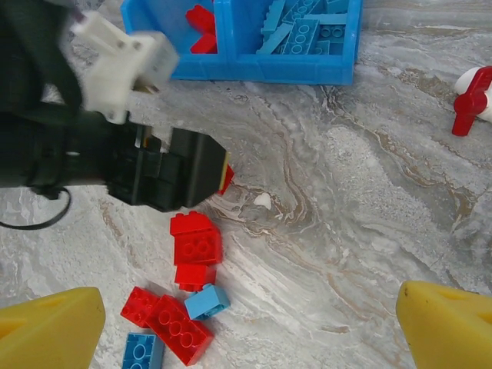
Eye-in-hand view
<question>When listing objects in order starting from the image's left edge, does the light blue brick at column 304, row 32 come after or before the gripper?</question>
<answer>After</answer>
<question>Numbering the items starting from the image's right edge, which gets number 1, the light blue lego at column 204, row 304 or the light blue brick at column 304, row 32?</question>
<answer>The light blue brick</answer>
